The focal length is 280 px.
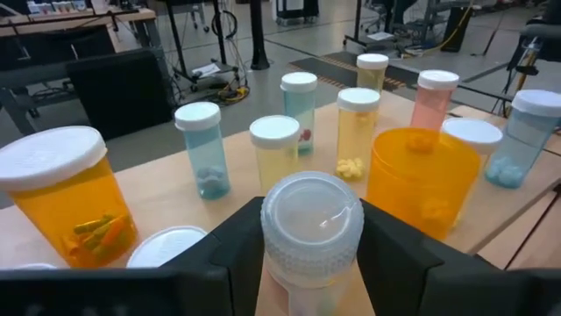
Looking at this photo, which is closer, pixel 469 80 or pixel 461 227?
pixel 461 227

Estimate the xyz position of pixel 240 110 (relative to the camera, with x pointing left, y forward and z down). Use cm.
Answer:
(38.2, 255.8, -45.3)

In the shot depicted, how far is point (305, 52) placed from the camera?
389.5 cm

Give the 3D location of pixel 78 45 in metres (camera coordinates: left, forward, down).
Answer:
(1.845, 2.532, -1.039)

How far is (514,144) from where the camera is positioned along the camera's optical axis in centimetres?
18.1

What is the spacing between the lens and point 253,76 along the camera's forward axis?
3.253 m

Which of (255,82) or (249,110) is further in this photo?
(255,82)

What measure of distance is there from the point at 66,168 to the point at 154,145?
2.208m

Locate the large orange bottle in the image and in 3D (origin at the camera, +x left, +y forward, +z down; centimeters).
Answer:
[423, 183], at (-6.0, 12.1, 1.0)

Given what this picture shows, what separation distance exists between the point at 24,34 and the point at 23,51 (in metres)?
0.176

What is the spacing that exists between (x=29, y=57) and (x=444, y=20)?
14.818 ft

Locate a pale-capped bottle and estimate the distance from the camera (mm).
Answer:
(312, 230), 85 mm

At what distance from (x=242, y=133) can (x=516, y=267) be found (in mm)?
324

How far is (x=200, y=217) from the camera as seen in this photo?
184mm

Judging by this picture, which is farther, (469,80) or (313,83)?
(469,80)

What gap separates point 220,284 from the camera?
0.054m

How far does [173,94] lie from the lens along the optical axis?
107.28 inches

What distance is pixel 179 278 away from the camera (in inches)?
1.45

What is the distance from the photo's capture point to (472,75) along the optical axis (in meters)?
2.958
